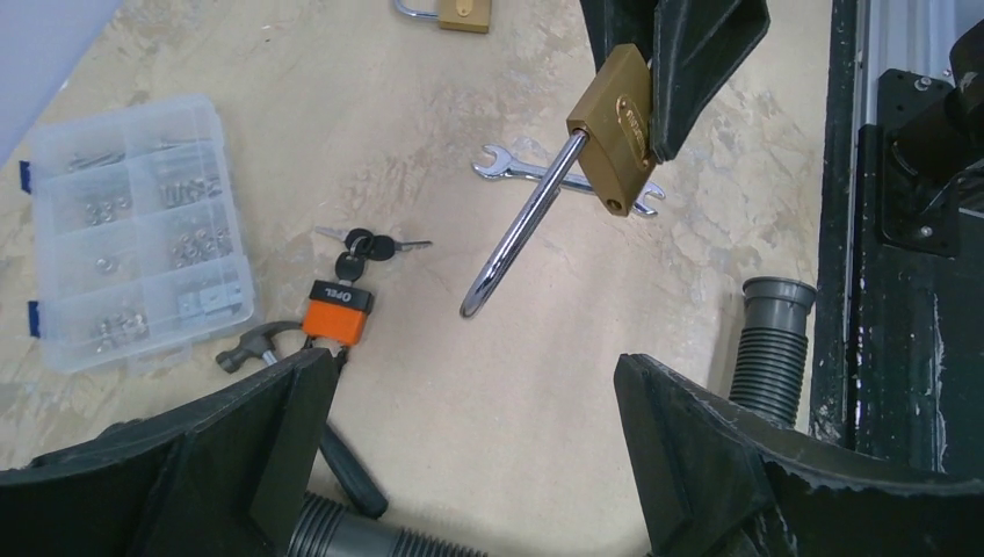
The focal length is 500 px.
Q: What's the distance between the gripper's fingertips and the brass padlock at x=613, y=109?
(A) 9.1 inches (B) 4.6 inches
A: B
Q: Along the line the hand is pointing, how far ahead of the fingertips does the key at x=388, y=246 lie?
(A) 13.9 inches (B) 8.6 inches (C) 3.3 inches (D) 5.3 inches
A: B
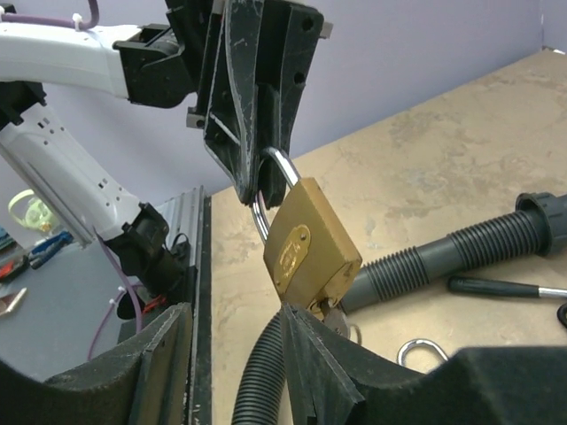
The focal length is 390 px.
Q: What's the distance between the gripper's fingertips and the brass padlock?
(A) 6.6 inches (B) 4.4 inches (C) 2.9 inches (D) 2.0 inches
A: D
